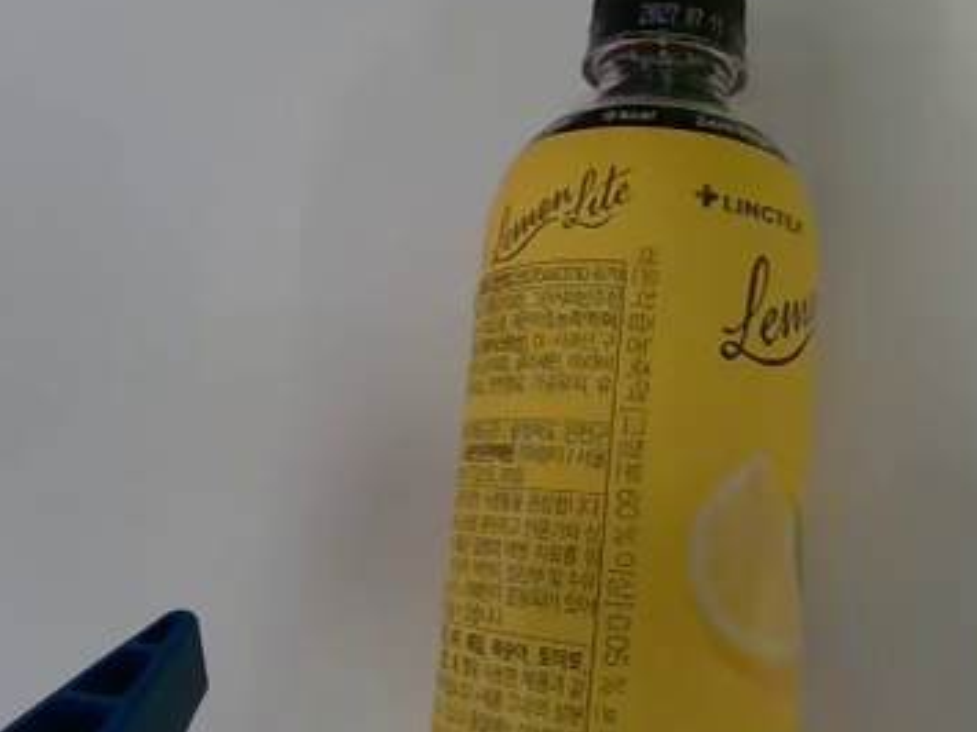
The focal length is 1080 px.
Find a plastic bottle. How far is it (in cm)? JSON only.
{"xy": [623, 645], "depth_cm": 16.3}
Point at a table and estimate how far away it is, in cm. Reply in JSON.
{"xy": [251, 345], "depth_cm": 25.5}
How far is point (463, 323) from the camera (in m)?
0.25
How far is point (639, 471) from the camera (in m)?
0.17
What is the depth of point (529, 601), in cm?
16.8
